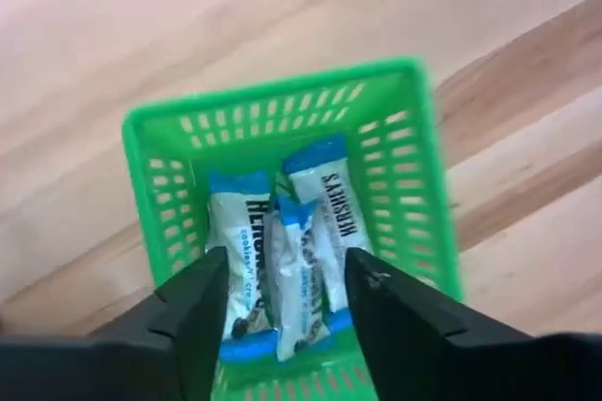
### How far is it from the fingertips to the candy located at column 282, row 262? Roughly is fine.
56 millimeters

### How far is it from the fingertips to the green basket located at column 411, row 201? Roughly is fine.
78 millimeters

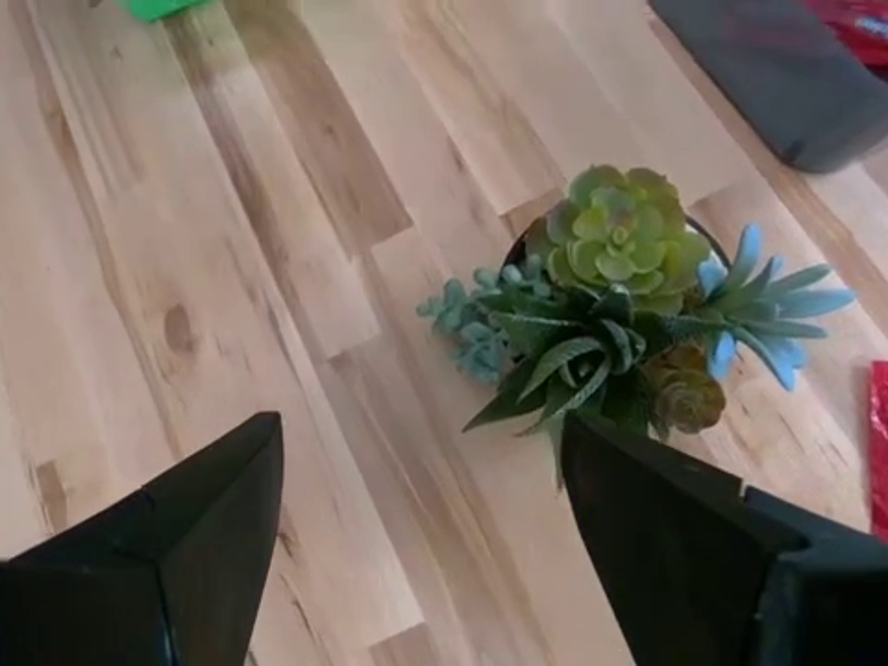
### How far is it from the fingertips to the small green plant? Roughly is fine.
150 millimeters

